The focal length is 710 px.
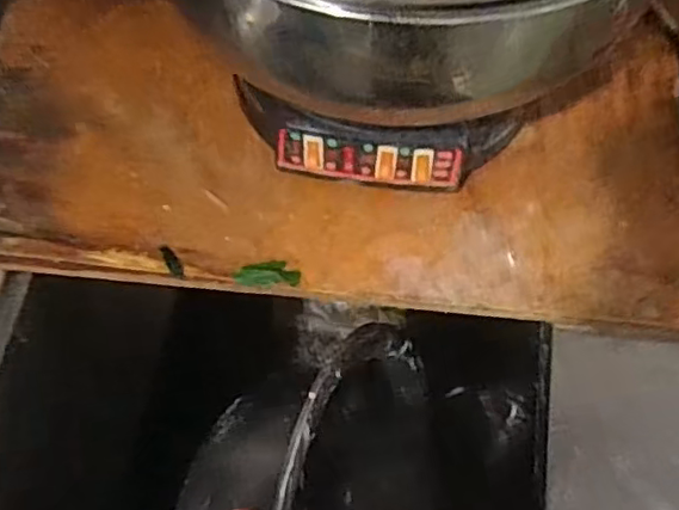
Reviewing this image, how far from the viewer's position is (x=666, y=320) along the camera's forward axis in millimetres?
519

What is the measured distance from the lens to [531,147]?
58.9 cm

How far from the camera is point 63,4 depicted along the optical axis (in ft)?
2.12

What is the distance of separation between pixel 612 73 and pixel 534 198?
0.15m

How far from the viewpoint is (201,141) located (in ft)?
1.94

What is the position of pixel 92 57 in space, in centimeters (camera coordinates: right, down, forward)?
(-21.5, -16.8, 62.2)

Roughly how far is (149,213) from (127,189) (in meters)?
0.03

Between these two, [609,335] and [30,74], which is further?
[30,74]

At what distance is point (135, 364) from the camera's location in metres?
0.96

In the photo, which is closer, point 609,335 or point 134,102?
point 609,335

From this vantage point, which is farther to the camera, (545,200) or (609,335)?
(545,200)

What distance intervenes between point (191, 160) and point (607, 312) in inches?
13.41

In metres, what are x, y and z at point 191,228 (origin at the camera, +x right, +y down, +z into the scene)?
(-0.114, -0.019, 0.543)

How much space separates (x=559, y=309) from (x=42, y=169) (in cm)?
41.0

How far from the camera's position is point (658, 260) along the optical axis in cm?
53.8

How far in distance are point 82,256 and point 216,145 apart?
0.15 m

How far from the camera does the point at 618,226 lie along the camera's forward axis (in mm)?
556

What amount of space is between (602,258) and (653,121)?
13.8 cm

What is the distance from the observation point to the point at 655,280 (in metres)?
0.53

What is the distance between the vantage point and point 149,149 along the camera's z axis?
58.3 centimetres

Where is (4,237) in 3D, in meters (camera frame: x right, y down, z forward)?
(-0.254, -0.012, 0.529)
